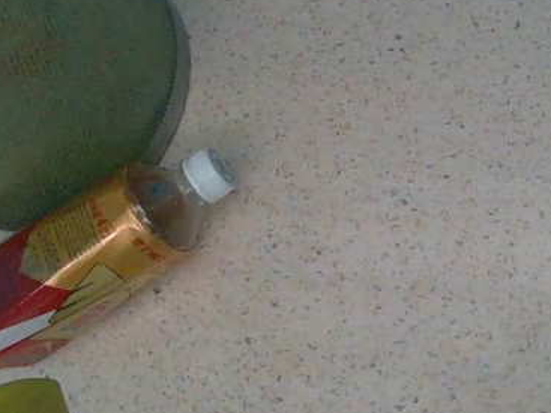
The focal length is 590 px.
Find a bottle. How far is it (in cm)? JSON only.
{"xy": [20, 302], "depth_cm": 32.4}
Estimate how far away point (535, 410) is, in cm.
29.6
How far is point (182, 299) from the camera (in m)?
0.367
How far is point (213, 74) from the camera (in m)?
0.401
